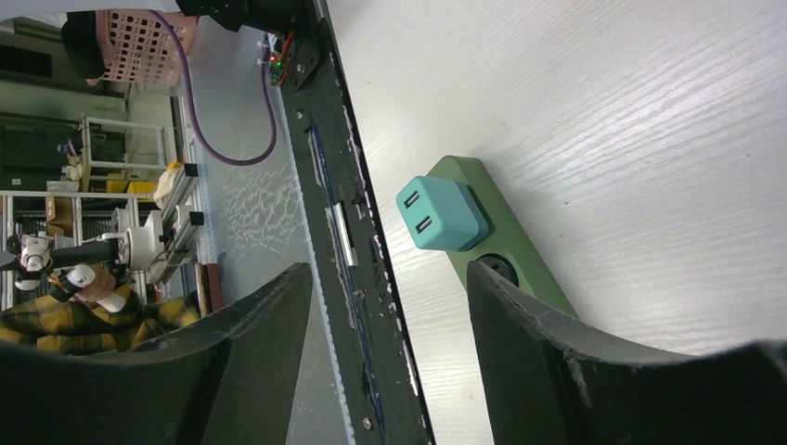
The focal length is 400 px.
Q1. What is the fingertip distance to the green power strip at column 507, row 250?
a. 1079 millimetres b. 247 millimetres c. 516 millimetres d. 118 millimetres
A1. d.

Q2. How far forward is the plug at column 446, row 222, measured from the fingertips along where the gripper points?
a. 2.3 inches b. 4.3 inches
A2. a.

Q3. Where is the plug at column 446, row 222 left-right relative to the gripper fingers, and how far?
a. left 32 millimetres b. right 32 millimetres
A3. b.

